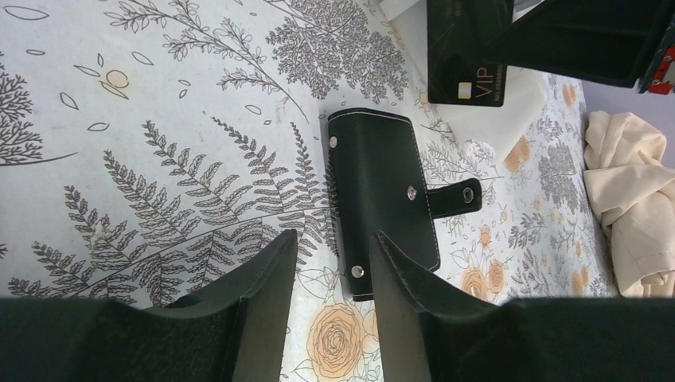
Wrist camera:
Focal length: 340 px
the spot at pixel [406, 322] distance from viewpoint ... 7.2 cm
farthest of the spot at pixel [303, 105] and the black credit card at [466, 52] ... the black credit card at [466, 52]
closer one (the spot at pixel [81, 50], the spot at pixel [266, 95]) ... the spot at pixel [81, 50]
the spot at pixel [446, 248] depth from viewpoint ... 26.2 cm
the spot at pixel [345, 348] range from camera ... 18.6 cm
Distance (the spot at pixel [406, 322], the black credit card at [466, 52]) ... 20.6 cm
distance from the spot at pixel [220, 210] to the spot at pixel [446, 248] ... 17.6 cm
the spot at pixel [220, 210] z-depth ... 15.3 cm
